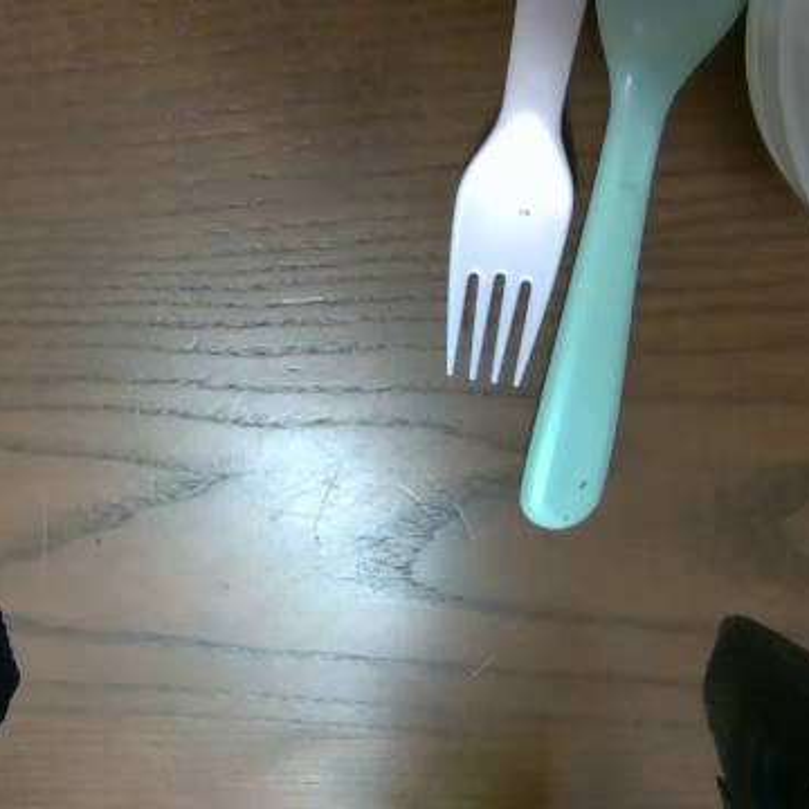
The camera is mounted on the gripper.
Operator: In this image, how far are the gripper's fingertips from the white fork seen at (517, 183)?
Robot: Approx. 10.9cm.
Operator: What lateral correction lines the TCP up with the pale green spoon seen at (661, 34)?
Robot: Right by 6.2cm.
Operator: How much approach distance remains between the fingertips and the pale green spoon seen at (661, 34)?
Robot: Approx. 9.0cm.
